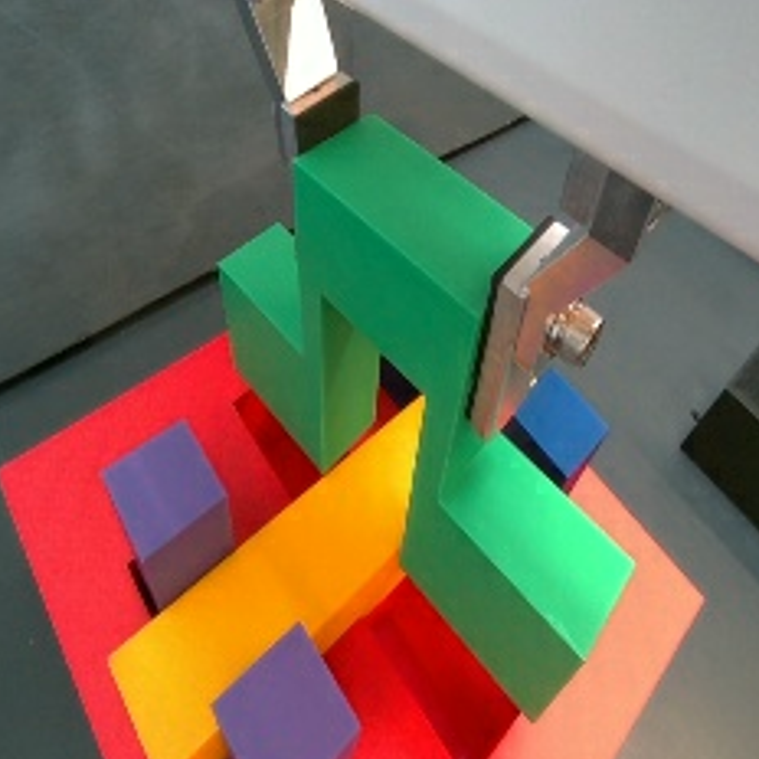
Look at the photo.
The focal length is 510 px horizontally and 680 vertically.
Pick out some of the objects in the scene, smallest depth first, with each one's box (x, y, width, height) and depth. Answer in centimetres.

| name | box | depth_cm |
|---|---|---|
| purple block | [101, 422, 131, 187] | 16.7 |
| blue block | [504, 370, 105, 117] | 20.0 |

